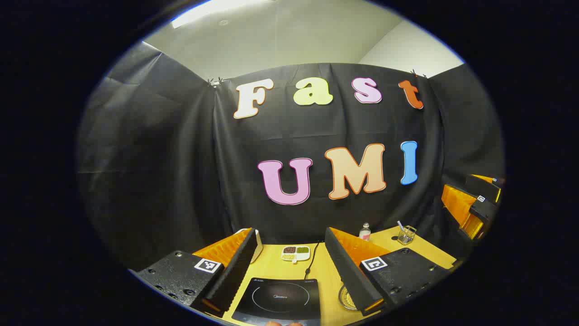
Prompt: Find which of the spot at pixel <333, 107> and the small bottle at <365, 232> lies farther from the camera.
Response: spot at pixel <333, 107>

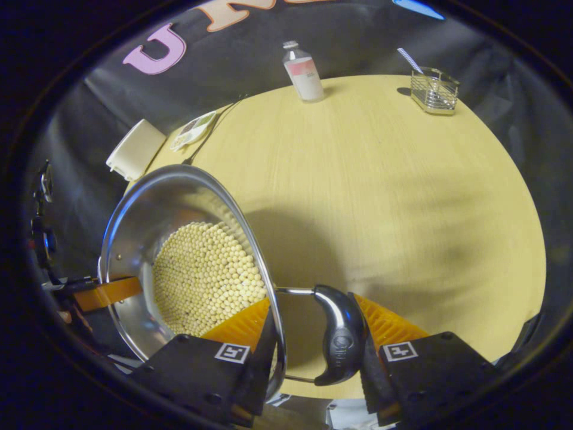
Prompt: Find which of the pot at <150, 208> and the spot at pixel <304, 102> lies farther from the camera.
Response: spot at pixel <304, 102>

